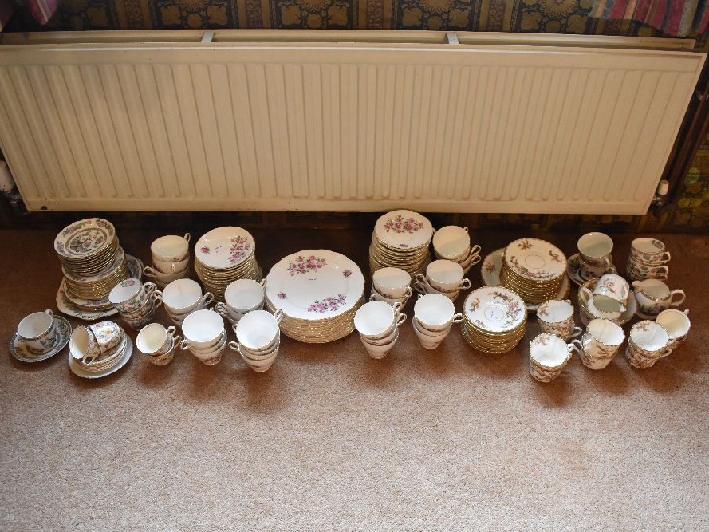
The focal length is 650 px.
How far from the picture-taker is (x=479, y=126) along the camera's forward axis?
6.92 ft

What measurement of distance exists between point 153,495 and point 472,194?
55.7 inches

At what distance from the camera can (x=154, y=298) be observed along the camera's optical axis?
7.34ft

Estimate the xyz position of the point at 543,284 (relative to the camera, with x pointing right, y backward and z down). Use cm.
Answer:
(65, -220, 6)

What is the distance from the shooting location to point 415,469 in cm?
184

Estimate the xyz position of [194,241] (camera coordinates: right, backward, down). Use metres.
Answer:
(-0.63, -2.54, -0.10)

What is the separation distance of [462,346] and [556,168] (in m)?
0.69

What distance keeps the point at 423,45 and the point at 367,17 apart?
9.0 inches

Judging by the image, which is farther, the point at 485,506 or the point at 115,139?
the point at 115,139

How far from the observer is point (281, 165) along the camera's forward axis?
7.31 ft

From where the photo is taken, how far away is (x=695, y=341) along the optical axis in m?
2.18

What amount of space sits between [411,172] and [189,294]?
871mm

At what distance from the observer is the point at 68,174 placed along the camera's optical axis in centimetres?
226

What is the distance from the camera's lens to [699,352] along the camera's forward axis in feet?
7.02

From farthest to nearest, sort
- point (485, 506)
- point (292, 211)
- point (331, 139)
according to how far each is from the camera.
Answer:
point (292, 211), point (331, 139), point (485, 506)

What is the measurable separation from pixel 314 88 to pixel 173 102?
451mm

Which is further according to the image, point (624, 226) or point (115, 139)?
point (624, 226)

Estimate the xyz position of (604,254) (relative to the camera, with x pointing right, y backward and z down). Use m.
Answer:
(0.91, -2.34, -0.04)

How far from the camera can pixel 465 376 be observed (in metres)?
2.08

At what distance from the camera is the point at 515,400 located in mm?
2011

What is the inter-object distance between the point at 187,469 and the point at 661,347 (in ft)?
4.91

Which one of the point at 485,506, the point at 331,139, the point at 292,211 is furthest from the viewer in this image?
the point at 292,211

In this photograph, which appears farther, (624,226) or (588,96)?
(624,226)
